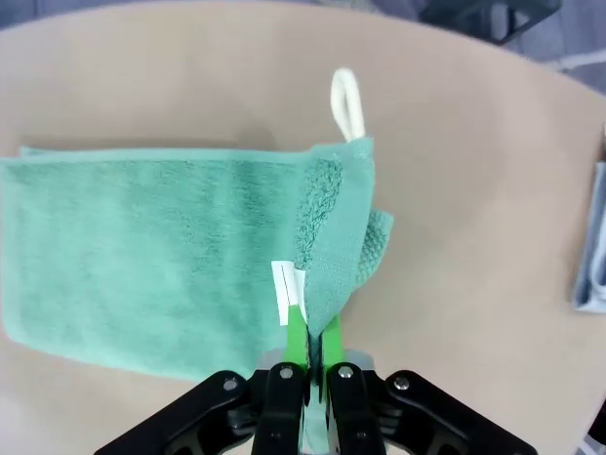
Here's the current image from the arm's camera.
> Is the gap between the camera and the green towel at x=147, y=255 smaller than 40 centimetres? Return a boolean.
True
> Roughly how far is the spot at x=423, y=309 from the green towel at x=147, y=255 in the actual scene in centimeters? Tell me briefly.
About 21.8 centimetres, straight-line.
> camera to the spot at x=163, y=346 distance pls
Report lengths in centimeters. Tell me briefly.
Maybe 25.4 centimetres.
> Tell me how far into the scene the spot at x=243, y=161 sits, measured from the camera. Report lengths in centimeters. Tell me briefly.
About 22.5 centimetres from the camera.
